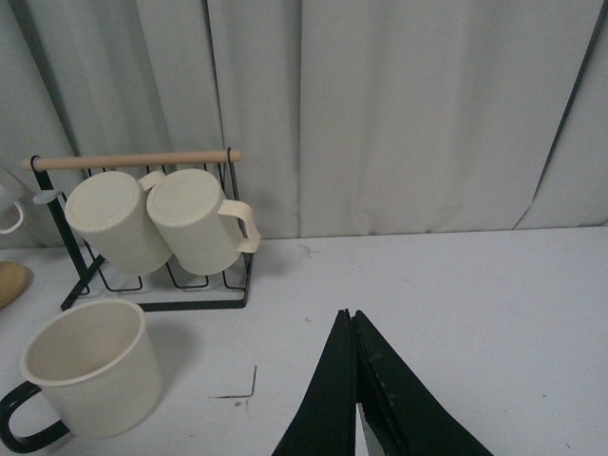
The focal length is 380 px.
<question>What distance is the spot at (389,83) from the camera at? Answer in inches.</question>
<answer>17.3</answer>
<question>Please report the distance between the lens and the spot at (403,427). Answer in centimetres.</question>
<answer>6.1</answer>
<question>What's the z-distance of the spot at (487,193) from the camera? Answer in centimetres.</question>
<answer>54.1</answer>
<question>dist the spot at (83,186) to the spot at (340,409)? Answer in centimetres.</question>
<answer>39.9</answer>
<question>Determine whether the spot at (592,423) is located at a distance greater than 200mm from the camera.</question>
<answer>yes</answer>
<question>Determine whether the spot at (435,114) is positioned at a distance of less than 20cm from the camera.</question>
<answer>no</answer>
